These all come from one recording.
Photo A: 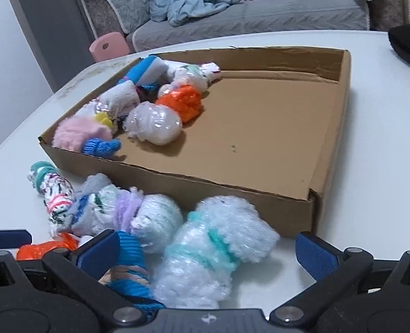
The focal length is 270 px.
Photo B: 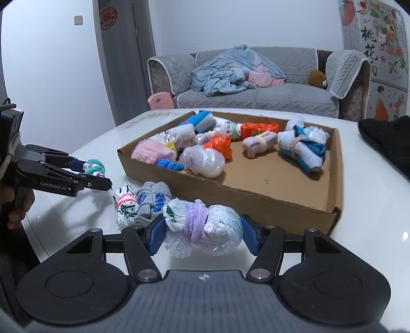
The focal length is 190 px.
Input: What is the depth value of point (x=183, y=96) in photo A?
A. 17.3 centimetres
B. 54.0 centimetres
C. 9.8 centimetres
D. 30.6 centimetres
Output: D.
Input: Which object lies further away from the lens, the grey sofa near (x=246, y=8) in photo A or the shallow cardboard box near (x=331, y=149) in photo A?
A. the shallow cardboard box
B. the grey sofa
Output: B.
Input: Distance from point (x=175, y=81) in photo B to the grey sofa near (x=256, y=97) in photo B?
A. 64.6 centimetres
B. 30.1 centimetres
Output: A.
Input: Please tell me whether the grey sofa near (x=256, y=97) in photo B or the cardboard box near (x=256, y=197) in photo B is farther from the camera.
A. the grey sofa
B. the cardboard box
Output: A.
